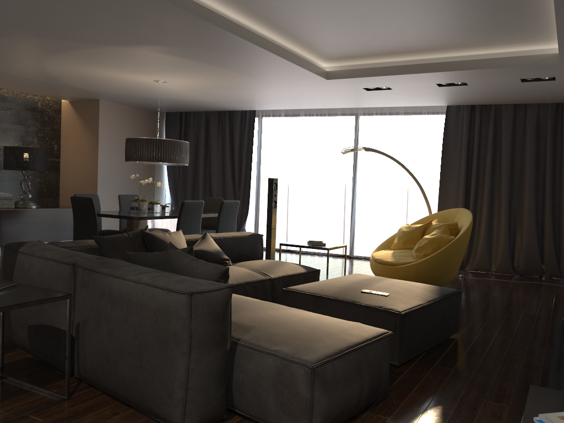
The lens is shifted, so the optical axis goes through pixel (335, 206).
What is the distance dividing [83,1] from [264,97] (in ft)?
12.1

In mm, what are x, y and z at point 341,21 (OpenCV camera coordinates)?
(55, -1676, 4378)

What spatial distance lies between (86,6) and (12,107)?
508 centimetres

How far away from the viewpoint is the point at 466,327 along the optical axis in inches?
168

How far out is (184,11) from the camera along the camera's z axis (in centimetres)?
377

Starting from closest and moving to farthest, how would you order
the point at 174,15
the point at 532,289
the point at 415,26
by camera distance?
the point at 174,15 → the point at 415,26 → the point at 532,289

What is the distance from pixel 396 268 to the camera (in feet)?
17.7

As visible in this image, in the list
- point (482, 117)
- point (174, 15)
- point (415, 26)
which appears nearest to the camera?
point (174, 15)

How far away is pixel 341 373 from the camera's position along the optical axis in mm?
2292

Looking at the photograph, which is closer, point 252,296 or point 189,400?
point 189,400

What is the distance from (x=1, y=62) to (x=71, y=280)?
4321 mm

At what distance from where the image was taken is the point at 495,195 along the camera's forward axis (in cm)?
728

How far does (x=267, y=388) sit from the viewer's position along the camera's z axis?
7.45 feet

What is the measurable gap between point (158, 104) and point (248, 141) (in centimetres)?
165

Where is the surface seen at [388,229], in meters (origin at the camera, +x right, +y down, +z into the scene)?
(0.88, 0.38, 8.12)

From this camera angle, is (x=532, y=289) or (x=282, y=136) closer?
(x=532, y=289)

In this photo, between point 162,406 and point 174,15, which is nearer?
point 162,406

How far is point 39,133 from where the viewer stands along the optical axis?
811 centimetres

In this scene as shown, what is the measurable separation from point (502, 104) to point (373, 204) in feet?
8.44

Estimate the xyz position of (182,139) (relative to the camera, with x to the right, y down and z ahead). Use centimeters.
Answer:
(-293, -130, 929)

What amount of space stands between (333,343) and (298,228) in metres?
6.33

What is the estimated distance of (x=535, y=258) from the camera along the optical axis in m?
7.07

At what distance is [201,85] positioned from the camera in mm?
6569
